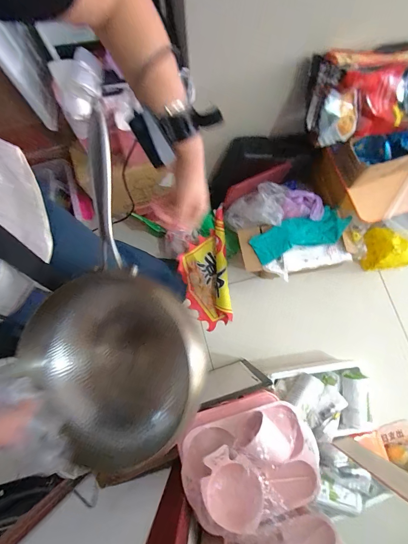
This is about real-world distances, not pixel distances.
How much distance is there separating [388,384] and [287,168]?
93.0 centimetres

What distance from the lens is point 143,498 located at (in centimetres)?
72.2

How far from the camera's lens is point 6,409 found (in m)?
0.371

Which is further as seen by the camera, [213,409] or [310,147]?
[310,147]

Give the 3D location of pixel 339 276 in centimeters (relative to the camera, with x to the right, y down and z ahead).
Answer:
(60.1, 2.1, 129.5)

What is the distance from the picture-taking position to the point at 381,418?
108.9 centimetres

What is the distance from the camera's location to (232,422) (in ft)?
2.086

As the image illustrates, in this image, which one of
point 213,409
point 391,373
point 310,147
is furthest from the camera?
point 391,373

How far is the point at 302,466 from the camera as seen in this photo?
0.632 meters

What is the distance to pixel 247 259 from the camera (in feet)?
3.622

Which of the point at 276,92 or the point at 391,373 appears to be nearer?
the point at 276,92

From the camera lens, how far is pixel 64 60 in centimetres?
76.7

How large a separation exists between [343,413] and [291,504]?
0.423 metres

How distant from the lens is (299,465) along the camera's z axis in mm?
633

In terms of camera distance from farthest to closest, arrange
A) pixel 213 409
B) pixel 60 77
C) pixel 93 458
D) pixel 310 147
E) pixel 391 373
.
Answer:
1. pixel 391 373
2. pixel 310 147
3. pixel 60 77
4. pixel 213 409
5. pixel 93 458

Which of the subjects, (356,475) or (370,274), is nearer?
(356,475)

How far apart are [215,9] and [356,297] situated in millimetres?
1119

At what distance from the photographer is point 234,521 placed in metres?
0.562

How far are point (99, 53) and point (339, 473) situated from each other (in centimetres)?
133.8

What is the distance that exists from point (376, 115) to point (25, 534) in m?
1.360

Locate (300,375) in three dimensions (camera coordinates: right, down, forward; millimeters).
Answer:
(318, 338, 960)

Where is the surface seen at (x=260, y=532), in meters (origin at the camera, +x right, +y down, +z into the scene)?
(0.104, 0.482, 0.540)

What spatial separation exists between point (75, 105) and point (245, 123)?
1.561 feet
